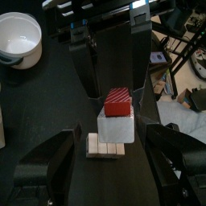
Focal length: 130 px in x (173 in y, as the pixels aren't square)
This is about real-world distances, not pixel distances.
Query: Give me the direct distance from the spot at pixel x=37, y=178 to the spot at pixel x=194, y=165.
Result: My estimate is 8.9 cm.
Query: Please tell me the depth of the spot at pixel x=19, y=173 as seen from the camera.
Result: The camera is 7.0 cm from the spot at pixel x=19, y=173.
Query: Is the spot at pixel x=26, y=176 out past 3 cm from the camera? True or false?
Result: true
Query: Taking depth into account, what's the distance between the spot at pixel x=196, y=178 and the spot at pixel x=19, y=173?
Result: approx 10.0 cm
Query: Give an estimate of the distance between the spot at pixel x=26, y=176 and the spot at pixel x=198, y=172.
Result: I'd say 9.7 cm.
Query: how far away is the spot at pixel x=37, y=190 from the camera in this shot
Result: Depth: 6.9 cm.
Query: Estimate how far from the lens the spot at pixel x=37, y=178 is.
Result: I'd estimate 6.9 cm.
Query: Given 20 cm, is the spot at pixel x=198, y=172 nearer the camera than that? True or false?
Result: true
